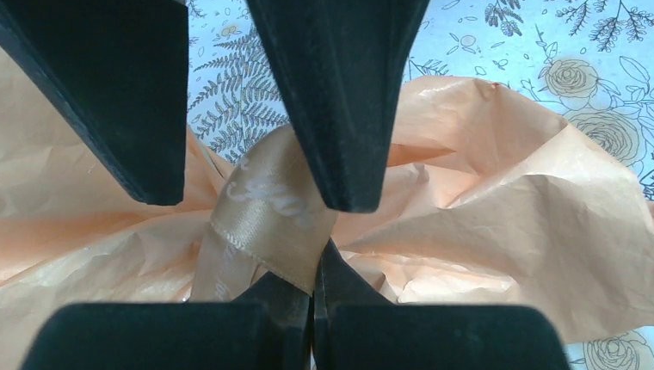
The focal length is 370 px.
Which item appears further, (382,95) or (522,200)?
(522,200)

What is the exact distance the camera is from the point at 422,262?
0.145 meters

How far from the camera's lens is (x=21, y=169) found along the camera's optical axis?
171 millimetres

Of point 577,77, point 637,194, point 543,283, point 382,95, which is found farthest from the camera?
point 577,77

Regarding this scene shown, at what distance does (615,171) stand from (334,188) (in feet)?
0.338

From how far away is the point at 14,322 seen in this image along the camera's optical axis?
0.153m

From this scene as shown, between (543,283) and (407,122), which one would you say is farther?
(407,122)

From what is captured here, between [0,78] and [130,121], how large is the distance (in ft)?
0.436

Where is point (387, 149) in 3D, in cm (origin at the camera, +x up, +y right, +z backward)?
(0.6, 1.0, -6.4)

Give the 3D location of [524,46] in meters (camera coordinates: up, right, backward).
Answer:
(0.086, 0.122, -0.229)

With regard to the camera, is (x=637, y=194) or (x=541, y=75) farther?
(x=541, y=75)

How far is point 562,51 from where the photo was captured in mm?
221

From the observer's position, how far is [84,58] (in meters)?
0.077

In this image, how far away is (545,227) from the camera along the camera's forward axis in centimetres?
12.6

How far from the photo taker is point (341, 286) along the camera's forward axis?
8.7cm

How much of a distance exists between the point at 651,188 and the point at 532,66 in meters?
0.091

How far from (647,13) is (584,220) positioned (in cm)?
17.9

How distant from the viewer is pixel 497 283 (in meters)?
0.142

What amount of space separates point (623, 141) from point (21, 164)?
0.984 ft

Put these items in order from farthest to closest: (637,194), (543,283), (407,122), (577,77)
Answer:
(577,77) → (407,122) → (543,283) → (637,194)

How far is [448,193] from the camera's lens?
0.138 m

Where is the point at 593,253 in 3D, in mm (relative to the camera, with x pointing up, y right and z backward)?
(-22, 87, -121)

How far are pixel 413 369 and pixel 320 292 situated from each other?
0.056m
